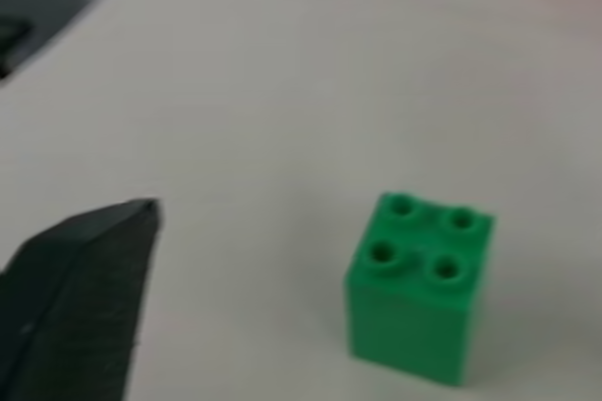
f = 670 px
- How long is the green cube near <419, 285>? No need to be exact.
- 4 cm
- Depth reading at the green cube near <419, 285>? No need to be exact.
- 15 cm
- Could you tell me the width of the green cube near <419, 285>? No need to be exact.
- 3 cm
